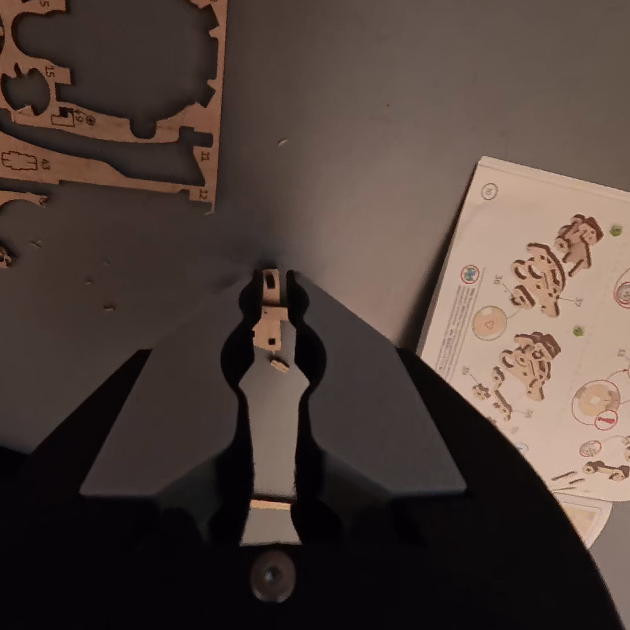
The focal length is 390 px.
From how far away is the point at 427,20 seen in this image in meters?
0.136

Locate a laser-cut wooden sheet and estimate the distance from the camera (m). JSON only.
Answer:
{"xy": [98, 170], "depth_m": 0.136}

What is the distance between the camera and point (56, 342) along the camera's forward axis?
16.5cm

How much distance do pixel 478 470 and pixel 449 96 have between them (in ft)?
0.435

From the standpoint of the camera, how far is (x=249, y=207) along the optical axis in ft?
0.501

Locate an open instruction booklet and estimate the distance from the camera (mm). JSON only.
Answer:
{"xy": [567, 345], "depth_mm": 181}

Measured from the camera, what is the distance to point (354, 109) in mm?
144

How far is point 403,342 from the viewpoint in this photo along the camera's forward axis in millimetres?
184

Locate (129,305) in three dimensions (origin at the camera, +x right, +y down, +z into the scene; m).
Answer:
(-0.082, -0.005, 0.162)

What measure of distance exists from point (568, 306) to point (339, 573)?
167 millimetres

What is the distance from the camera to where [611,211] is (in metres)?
0.168

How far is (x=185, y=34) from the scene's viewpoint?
0.127 meters

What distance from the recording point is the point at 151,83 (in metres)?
0.131

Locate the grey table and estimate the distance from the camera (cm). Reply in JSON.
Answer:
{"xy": [418, 45], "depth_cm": 13.8}

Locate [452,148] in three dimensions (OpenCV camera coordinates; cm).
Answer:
(5.2, -6.5, 15.3)

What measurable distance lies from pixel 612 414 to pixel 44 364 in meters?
0.262
